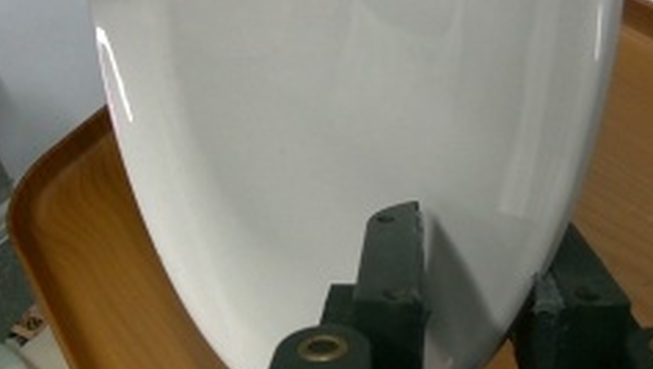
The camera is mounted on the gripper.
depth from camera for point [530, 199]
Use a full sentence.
The estimated depth of point [530, 199] from the camera is 3.1 inches.

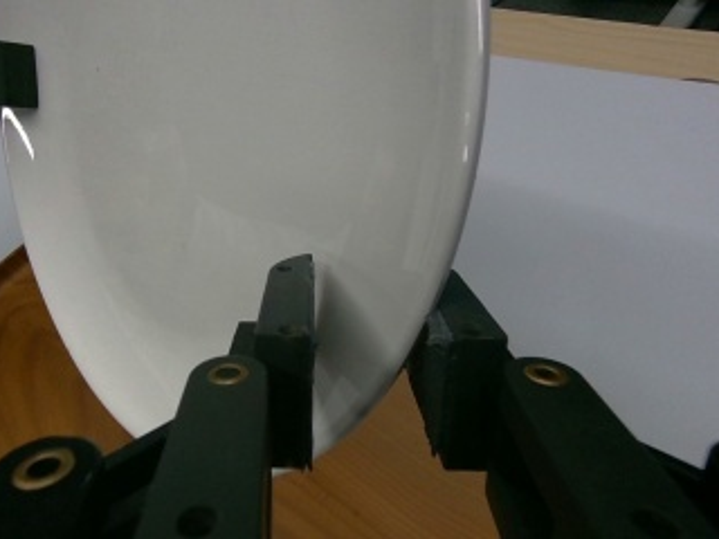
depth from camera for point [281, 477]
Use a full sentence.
The estimated depth of point [281, 477] from the camera is 8.4 inches.

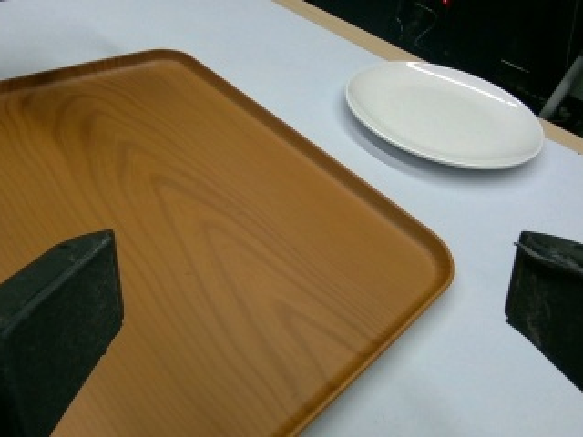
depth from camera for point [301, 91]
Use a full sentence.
The estimated depth of point [301, 91] from the camera is 16.9 inches.

